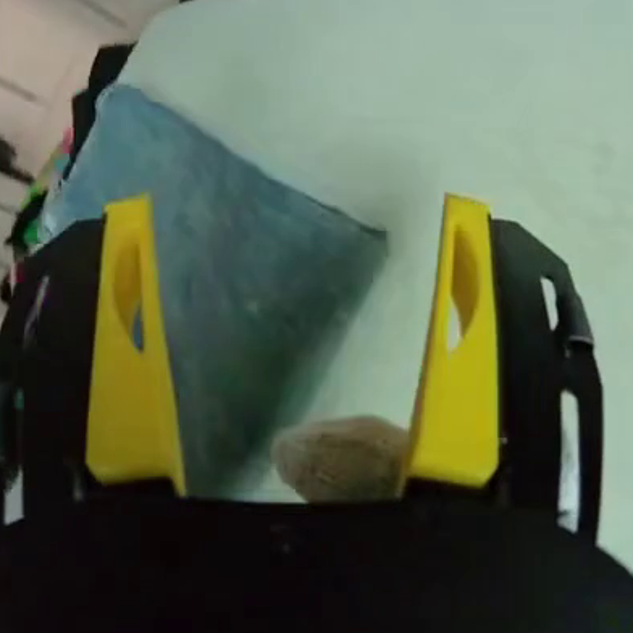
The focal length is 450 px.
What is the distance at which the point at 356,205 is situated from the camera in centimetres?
24.3

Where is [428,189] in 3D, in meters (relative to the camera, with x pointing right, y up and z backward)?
(0.056, 0.060, -0.213)

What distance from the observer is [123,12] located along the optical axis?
2.91m

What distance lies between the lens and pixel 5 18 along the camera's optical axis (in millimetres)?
2433

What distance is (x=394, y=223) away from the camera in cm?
22.3

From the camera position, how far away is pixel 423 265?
0.21 meters

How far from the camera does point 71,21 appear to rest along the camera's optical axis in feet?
8.98

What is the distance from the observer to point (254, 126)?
33.2 cm

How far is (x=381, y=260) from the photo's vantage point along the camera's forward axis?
0.733 ft

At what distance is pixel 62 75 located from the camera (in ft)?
9.51
